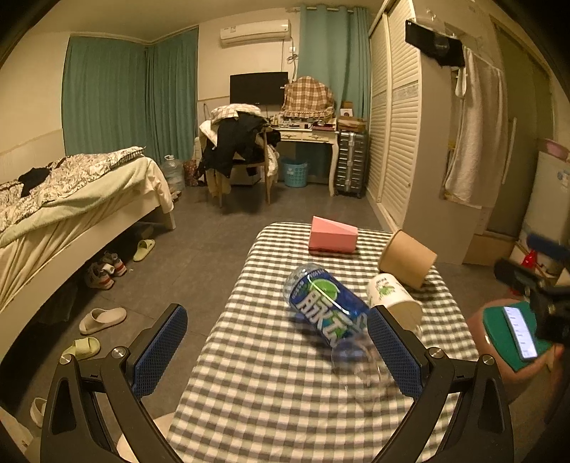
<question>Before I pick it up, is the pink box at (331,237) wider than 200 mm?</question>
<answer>no</answer>
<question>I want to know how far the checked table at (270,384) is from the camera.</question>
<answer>Around 20.3 cm.</answer>
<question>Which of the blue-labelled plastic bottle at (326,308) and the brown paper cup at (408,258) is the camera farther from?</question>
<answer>I think the brown paper cup.</answer>
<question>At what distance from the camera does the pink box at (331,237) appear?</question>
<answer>41.1 cm from the camera.</answer>
